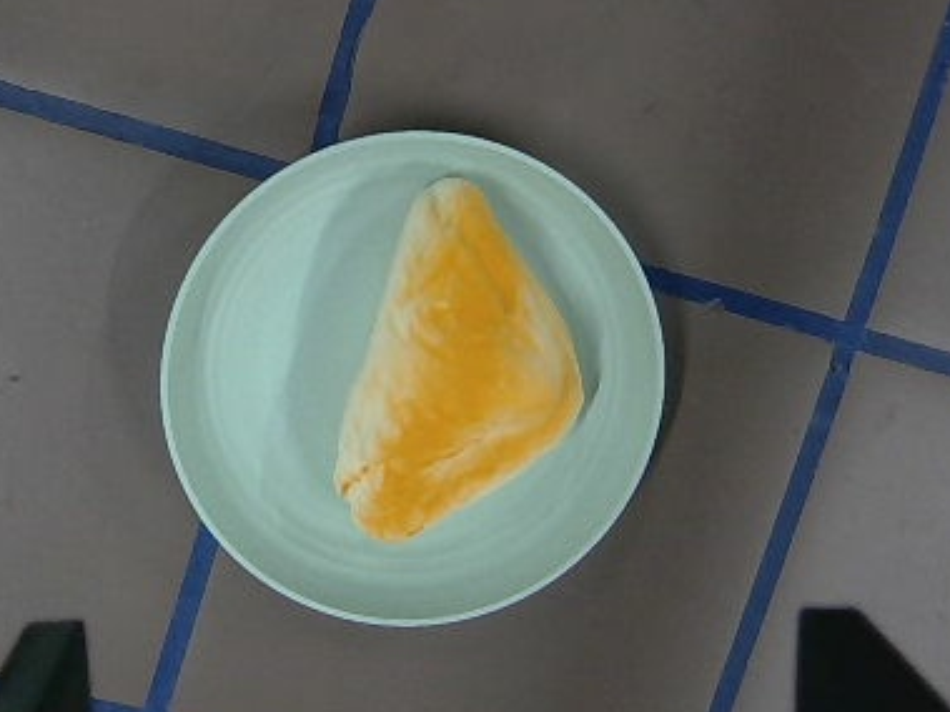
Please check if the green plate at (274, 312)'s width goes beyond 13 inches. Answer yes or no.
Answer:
No.
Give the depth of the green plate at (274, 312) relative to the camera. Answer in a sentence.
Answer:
The camera sees the green plate at (274, 312) at a depth of 465 millimetres.
